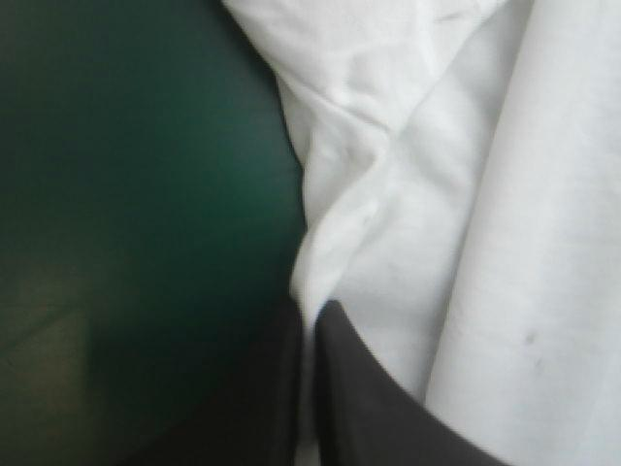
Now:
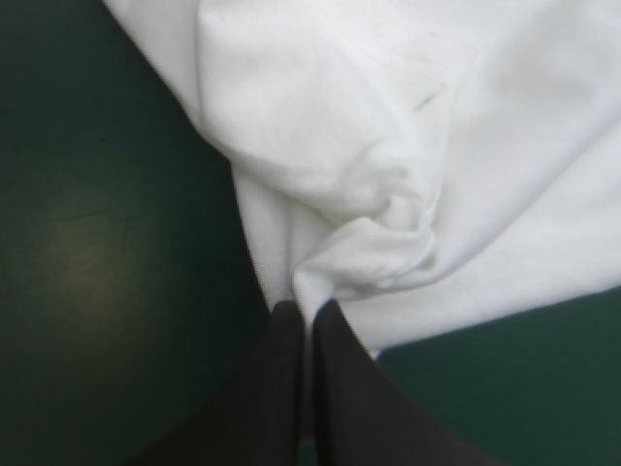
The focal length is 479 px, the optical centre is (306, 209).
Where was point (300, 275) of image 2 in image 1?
moved
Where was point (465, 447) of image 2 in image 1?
on the gripper
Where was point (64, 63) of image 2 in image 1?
out of view
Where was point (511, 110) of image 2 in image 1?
out of view
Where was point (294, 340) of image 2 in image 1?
on the gripper
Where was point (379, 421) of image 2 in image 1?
on the gripper
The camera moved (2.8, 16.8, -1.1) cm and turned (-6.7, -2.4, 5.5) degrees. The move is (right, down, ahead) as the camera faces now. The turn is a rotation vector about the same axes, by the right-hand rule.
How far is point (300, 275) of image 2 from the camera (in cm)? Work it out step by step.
Same point in image 1: it moved, so can't triangulate
Depth: about 11.9 cm
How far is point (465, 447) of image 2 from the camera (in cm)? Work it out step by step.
Same point in image 1: it moves with the camera, so can't triangulate
Depth: about 6.2 cm
